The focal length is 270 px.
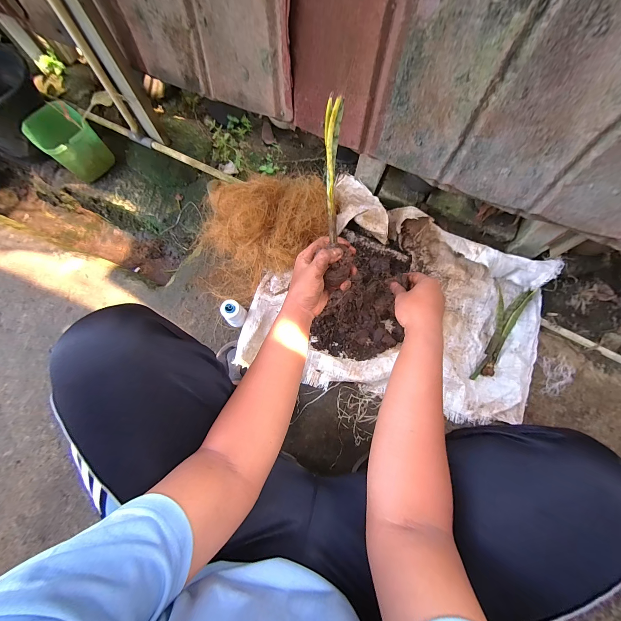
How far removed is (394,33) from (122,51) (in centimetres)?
62.9

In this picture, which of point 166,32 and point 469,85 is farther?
point 166,32

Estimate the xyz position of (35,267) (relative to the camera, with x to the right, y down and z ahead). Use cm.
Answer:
(-80.5, -12.5, 79.2)

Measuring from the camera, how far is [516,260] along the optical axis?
0.790 metres

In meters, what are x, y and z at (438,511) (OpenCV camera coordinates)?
(0.144, 0.226, 0.305)

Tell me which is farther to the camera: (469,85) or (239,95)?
(239,95)

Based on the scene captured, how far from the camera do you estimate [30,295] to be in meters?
0.773

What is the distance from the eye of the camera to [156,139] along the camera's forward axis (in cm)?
82.3

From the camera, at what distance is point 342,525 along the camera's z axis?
14.68 inches

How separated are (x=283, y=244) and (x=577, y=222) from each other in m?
0.654

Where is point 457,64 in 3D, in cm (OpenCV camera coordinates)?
(24.1, -40.4, 44.5)

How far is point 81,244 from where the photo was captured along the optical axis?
0.952 metres

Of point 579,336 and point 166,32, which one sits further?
point 579,336

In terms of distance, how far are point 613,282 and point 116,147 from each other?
5.195 feet

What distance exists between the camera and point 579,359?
29.88 inches

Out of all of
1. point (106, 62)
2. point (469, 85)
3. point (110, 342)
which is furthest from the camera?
point (106, 62)

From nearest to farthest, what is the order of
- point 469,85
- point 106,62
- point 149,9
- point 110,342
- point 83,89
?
point 110,342, point 469,85, point 149,9, point 106,62, point 83,89

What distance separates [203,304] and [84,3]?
0.659 metres

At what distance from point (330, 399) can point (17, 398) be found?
0.842m

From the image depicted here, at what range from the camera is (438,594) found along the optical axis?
0.236 m

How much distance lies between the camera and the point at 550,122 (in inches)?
18.21

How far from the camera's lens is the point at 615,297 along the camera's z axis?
0.789 meters

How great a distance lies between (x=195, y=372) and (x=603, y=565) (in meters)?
0.483
